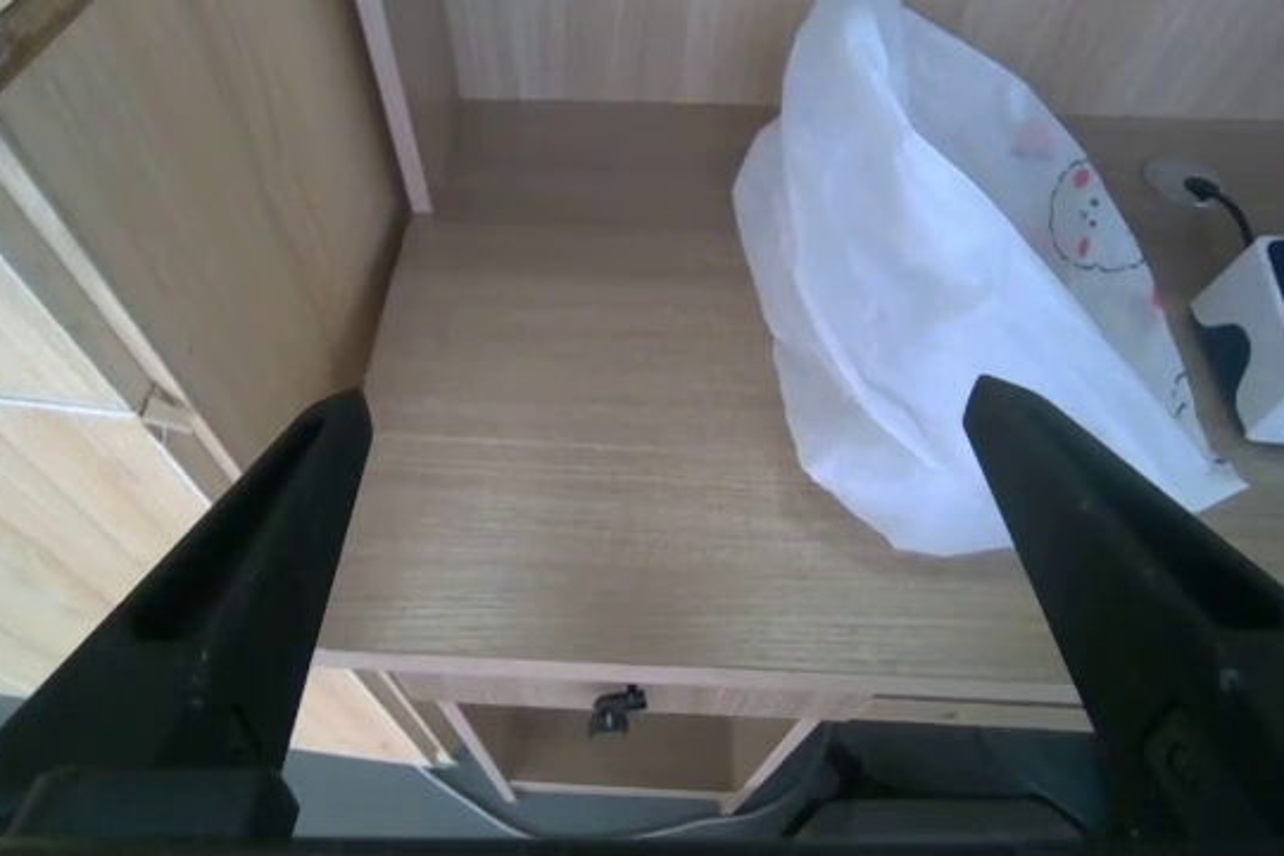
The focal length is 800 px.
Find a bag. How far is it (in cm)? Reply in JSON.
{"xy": [949, 312], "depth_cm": 36.7}
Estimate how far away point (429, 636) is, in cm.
39.1
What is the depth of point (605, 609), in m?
0.40
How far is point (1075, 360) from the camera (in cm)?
35.9
